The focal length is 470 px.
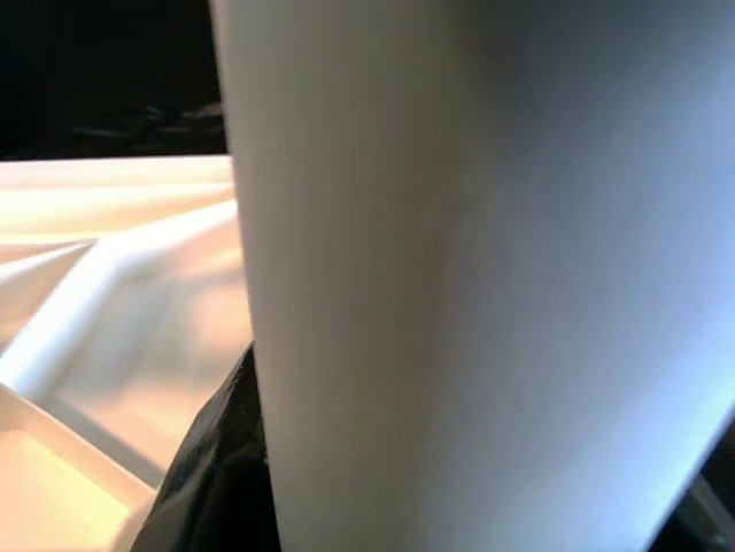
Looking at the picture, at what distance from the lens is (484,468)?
0.191ft

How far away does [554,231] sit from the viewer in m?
0.048

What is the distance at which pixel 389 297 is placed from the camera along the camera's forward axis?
0.178 feet

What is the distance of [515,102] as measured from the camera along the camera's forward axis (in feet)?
0.146

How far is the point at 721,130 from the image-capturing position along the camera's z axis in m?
0.045

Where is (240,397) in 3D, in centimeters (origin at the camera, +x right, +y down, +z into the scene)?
(-1.9, 1.9, 6.9)

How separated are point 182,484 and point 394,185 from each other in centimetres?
4.8

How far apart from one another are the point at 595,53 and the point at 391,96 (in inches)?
0.77

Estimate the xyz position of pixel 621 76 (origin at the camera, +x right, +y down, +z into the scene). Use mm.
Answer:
(24, -18, 43)

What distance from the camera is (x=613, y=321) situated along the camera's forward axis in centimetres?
5.0

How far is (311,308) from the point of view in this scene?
6.1 cm

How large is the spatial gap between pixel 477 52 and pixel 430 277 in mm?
23

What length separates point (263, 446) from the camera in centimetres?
6.4

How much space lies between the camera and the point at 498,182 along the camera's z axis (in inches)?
1.85

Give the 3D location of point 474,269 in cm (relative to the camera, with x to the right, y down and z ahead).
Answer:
(1.2, 0.0, 5.0)

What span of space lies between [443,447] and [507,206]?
0.103 ft
